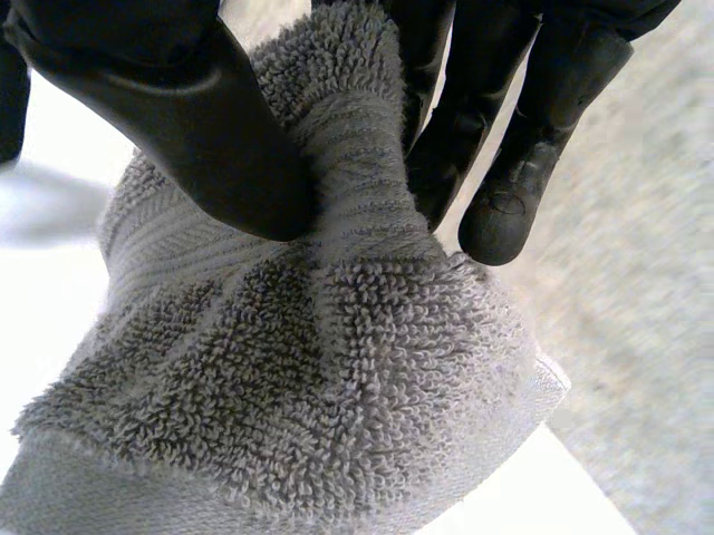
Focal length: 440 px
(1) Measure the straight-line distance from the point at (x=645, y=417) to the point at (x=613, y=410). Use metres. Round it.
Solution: about 0.04 metres
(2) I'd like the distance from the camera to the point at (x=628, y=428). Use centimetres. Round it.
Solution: about 64 centimetres
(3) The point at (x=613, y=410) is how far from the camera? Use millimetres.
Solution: about 647 millimetres
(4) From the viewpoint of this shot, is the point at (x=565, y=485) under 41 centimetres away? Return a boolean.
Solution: false
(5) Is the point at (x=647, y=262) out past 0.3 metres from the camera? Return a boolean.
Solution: true
